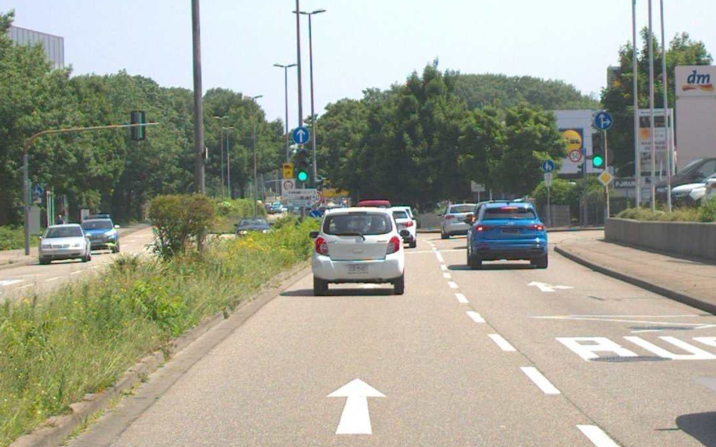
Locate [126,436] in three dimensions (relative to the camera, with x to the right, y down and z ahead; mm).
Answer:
(-1554, 1423, 15028)

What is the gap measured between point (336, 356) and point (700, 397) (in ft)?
18.2

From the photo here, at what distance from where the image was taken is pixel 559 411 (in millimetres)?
16890

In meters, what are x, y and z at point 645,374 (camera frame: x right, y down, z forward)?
(2.67, 1.39, 20.72)

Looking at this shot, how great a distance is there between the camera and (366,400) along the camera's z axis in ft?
58.3

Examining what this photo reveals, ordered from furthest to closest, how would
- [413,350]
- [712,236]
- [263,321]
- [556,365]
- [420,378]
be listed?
[712,236] → [263,321] → [413,350] → [556,365] → [420,378]

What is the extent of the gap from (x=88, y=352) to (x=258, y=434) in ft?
7.76

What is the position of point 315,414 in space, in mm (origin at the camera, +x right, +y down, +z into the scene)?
(-316, 1415, 16638)

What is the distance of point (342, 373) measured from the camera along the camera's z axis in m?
20.5

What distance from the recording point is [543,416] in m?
16.6

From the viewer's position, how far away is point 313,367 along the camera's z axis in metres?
21.2

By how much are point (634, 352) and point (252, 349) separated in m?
4.09

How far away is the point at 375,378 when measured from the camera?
19933 millimetres

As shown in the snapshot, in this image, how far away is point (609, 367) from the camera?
70.3ft

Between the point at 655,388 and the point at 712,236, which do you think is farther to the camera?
the point at 712,236

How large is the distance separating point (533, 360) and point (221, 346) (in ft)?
12.8

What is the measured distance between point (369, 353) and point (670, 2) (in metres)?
42.2

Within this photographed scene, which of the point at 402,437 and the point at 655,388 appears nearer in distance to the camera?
the point at 402,437

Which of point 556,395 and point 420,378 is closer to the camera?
point 556,395

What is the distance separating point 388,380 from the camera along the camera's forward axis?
774 inches

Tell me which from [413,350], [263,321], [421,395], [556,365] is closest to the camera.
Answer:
[421,395]

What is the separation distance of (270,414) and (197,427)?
4.11ft

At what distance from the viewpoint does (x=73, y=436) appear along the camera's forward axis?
14.2 meters
